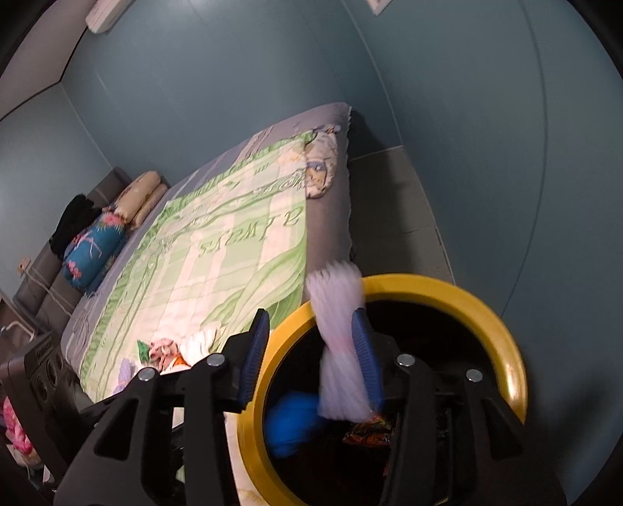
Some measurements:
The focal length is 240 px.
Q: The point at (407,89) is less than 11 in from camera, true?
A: no
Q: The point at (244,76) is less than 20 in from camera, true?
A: no
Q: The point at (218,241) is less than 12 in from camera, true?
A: no
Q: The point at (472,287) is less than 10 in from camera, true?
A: no
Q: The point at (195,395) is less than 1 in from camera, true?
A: no
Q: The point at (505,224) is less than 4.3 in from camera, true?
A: no
